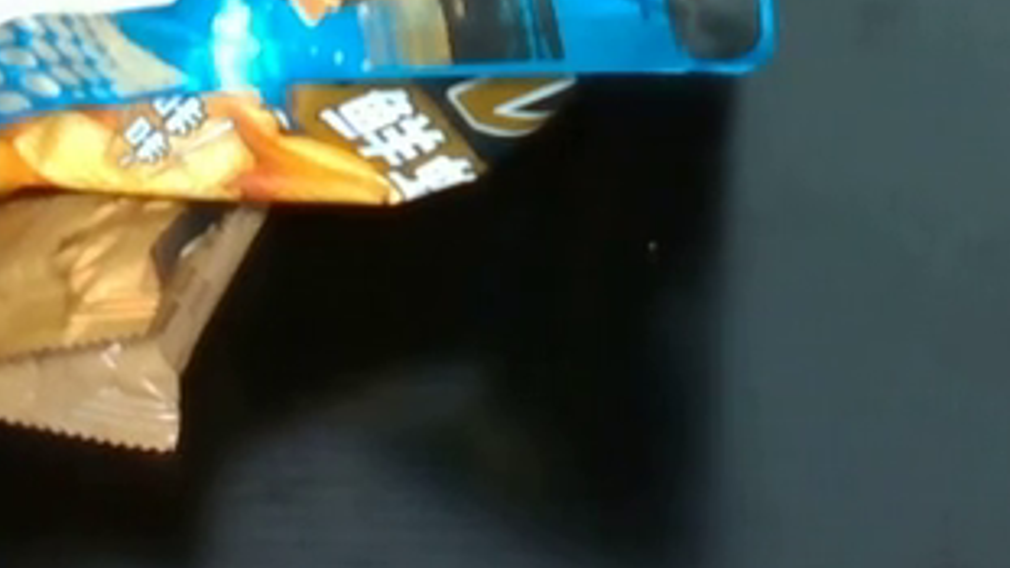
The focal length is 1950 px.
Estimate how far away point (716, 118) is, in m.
0.44
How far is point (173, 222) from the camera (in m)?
0.37
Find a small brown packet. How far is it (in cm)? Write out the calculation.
Location: (60, 319)
Endpoints: (32, 425), (81, 196)
Span in the image = √((81 - 32)² + (425 - 196)²) = 234 px
True span ≈ 4.4 cm
Depth = focal length × true span / span in the image = 1950 × 4.4 / 234 = 36.7 cm
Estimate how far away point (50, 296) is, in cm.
36.2
